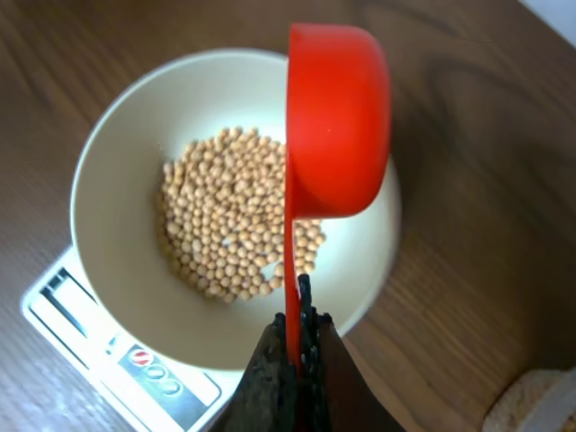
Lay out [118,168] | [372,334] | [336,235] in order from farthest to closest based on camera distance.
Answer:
[372,334] → [336,235] → [118,168]

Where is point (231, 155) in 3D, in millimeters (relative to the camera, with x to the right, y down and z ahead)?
(-38, -40, 260)

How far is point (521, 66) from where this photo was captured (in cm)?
33.2

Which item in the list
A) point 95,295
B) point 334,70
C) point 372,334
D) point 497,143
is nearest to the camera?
point 334,70

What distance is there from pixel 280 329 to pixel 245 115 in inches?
7.39

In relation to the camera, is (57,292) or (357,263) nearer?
(357,263)

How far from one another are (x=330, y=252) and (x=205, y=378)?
12.2cm

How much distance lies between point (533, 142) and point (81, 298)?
0.374 metres

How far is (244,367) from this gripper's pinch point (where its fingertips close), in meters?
0.105

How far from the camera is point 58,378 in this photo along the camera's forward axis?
0.917 feet

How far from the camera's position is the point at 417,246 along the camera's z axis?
1.008ft

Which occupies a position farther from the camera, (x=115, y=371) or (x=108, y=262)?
(x=115, y=371)

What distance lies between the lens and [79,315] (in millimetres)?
270

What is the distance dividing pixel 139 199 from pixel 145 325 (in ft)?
0.264

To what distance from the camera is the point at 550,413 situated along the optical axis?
230 mm

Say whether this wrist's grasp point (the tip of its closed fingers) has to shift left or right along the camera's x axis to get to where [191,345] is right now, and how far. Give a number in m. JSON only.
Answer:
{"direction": "left", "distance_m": 0.050}

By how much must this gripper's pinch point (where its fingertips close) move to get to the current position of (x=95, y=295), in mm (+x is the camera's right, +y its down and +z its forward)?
(-93, 4, 94)

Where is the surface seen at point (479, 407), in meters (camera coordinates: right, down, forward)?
(0.146, 0.146, 0.295)

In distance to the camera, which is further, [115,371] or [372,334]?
[372,334]

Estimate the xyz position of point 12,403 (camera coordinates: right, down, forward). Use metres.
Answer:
(-0.196, 0.134, 0.276)

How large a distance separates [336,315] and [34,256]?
23.1 cm

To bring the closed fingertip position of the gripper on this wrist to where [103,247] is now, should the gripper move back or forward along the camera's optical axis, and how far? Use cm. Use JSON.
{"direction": "forward", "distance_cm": 11.2}

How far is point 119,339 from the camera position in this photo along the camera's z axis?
0.882 feet

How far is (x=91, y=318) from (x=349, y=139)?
9.70 inches

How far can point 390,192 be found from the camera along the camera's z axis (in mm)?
206

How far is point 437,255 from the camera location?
307mm

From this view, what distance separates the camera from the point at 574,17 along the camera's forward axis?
320 millimetres
